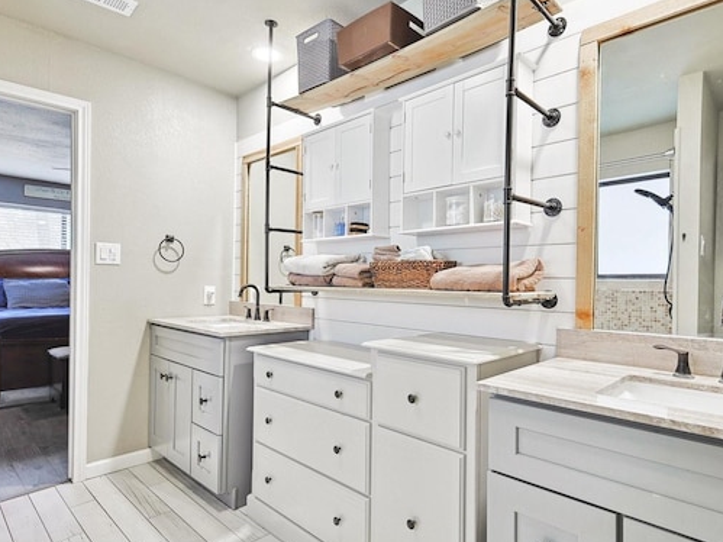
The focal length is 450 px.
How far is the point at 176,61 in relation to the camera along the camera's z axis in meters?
2.94

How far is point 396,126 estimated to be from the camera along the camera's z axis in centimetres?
225

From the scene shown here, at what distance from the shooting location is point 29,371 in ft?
13.8

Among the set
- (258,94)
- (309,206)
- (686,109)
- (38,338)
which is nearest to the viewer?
(686,109)

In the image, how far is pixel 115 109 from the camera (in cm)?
288

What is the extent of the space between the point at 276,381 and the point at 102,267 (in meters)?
1.49

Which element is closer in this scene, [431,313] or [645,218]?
[645,218]

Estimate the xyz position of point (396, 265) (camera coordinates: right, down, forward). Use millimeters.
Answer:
(154, -21, 1972)

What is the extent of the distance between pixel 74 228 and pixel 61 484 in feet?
4.86

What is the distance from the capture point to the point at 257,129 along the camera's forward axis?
10.7 feet

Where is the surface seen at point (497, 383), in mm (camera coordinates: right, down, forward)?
(375, 309, 1224)

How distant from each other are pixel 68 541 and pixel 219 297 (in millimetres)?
1688

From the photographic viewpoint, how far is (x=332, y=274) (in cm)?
227

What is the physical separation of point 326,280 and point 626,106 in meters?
1.45

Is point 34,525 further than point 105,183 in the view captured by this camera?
No

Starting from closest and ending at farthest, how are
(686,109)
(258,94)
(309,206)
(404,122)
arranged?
(686,109) → (404,122) → (309,206) → (258,94)

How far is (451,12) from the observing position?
1.76m

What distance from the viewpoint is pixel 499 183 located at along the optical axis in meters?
1.74

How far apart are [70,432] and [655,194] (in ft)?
10.5

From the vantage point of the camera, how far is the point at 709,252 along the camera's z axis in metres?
1.36

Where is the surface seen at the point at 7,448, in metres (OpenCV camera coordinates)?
(-2.40, 1.21, 3.15)

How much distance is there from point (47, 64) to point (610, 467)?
10.8ft

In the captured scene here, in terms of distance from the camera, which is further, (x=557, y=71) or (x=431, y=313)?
(x=431, y=313)
